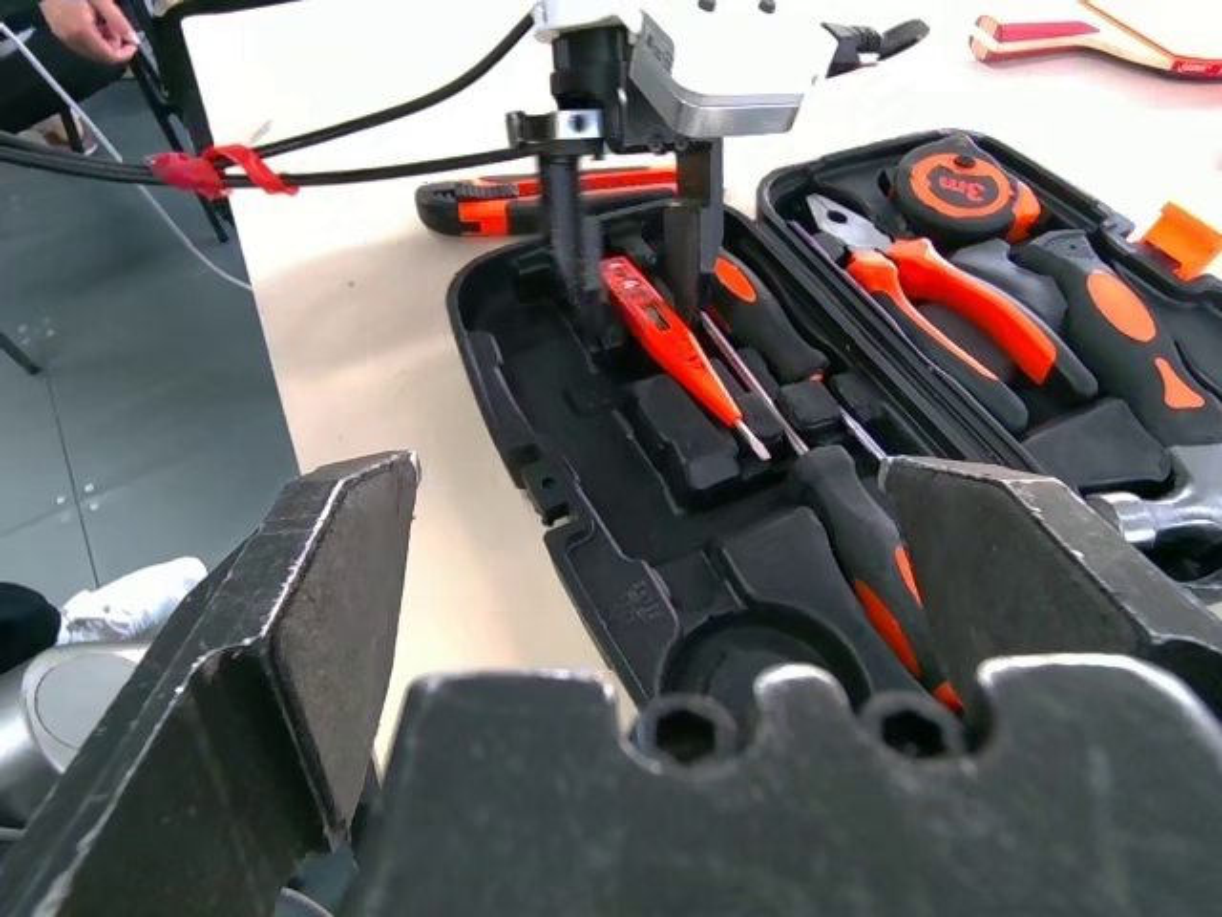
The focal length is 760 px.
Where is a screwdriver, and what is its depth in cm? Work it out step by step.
Position in the image: (867, 545)
Edge pixels: (820, 519), (868, 491)
Size in pixels = sqrt((868 - 820)**2 + (519 - 491)**2) = 56 px
Real size ~ 1.8 cm
Depth = focal length * real size / size in pixels = 760 * 1.8 / 56 = 24.4 cm
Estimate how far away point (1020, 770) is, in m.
0.045
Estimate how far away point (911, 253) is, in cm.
31.0
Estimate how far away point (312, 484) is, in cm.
7.7
